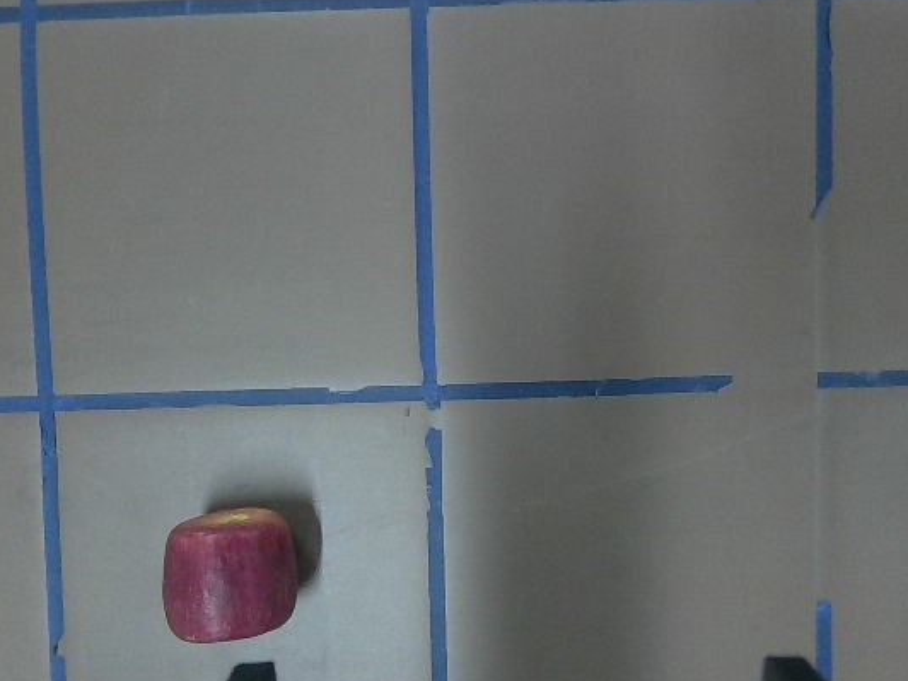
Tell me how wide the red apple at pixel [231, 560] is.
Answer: I'd say 73 millimetres.
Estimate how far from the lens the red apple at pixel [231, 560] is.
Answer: It's about 438 millimetres away.
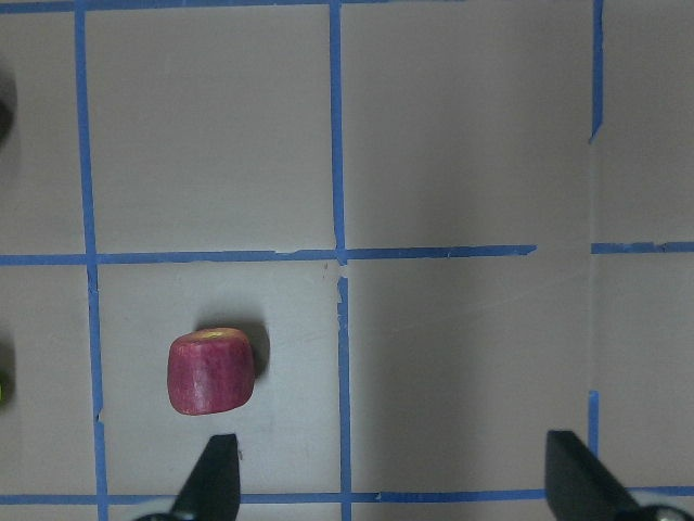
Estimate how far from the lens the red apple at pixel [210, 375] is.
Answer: It's about 429 millimetres away.
